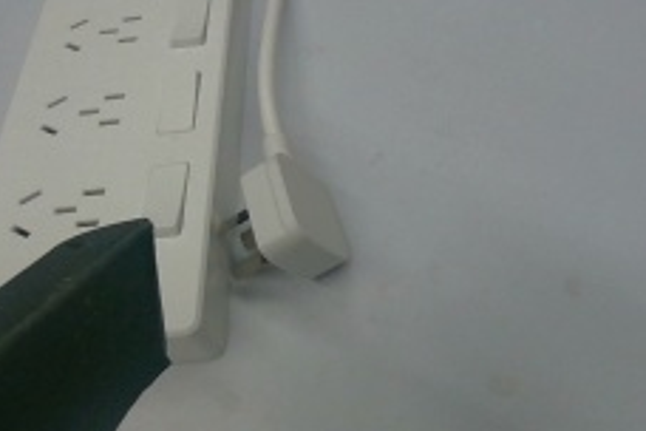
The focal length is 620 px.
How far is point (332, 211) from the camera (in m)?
0.227
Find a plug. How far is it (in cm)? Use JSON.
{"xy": [287, 231], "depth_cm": 19.3}
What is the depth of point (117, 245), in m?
0.079
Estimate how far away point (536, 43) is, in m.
0.273
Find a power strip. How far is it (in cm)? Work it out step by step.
Position in the image: (117, 151)
Opposite edges: (12, 105), (238, 141)
Size in the image = √((238 - 12)² + (141 - 105)²) = 229 px
Physical size ≈ 9.1 cm
Depth = focal length × physical size / size in the image = 620 × 9.1 / 229 = 24.6 cm
